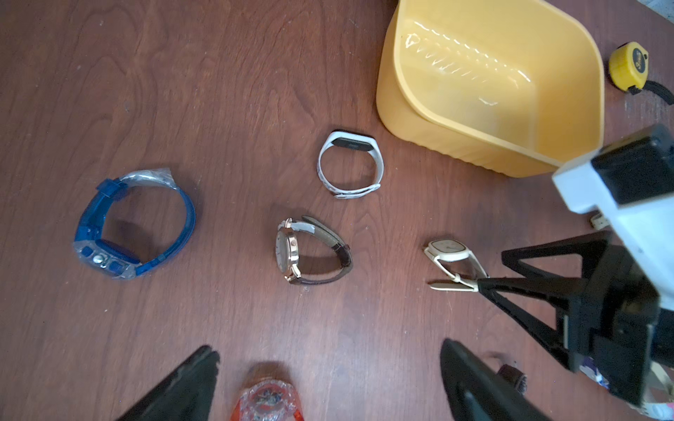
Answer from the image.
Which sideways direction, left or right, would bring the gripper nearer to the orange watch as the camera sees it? left
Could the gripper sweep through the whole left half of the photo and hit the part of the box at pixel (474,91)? no
